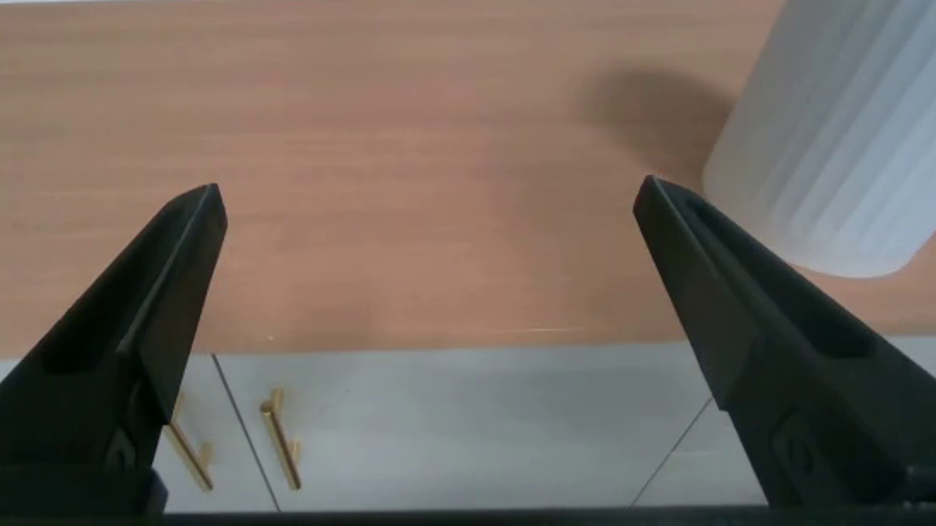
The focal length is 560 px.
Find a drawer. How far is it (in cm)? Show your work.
Location: (514, 425)
Edge pixels: (250, 435), (688, 423)
Span in pixels = sqrt((688 - 250)^2 + (435 - 423)^2) = 438 px
Physical span: about 37.0 cm
Distance from the camera = focal length * physical span / span in pixels = 560 * 37.0 / 438 = 47.3 cm
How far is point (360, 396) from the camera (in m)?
0.404
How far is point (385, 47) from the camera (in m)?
0.652
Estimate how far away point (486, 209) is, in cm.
43.8
